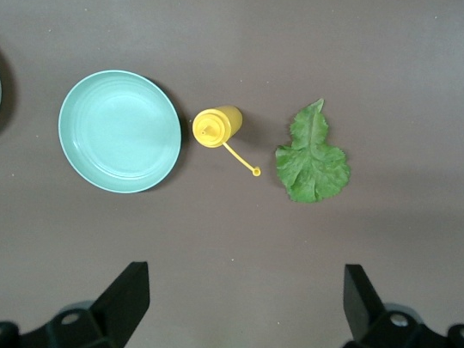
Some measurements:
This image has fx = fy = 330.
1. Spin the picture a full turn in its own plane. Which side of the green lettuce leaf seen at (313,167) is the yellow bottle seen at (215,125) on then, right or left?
Left.
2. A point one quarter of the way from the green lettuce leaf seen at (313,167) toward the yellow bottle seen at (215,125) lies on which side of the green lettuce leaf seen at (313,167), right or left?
Left.
